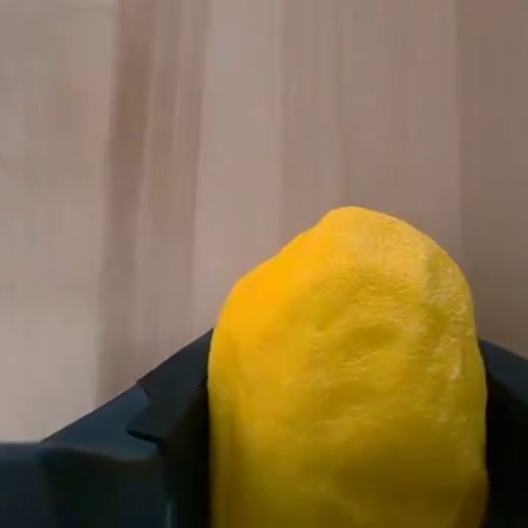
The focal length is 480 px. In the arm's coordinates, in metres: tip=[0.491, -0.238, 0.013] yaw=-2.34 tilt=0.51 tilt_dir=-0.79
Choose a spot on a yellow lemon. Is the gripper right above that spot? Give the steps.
Yellow lemon: pixel (348, 389)
Going straight down, the gripper lands at: (329, 351)
Offset right in the picture ≈ -0.001 m
Offset up in the picture ≈ -0.005 m
Picture right, in the arm's axes = (cos(yaw), sin(yaw)) = (cos(-2.34), sin(-2.34)) = (-0.696, -0.718)
Picture up, in the arm's axes = (-sin(yaw), cos(yaw)) = (0.718, -0.696)
Move = offset right × picture right + offset up × picture up = -0.001 × (-0.696, -0.718) + (-0.005) × (0.718, -0.696) = (-0.003, 0.004) m
Goal = tip + move = (0.491, -0.238) + (-0.003, 0.004) = (0.488, -0.234) m
Distance to move = √((-0.003)² + 0.004²) = 0.005 m
Lined up (within 0.02 m)? 0.005 < 0.02, so yes
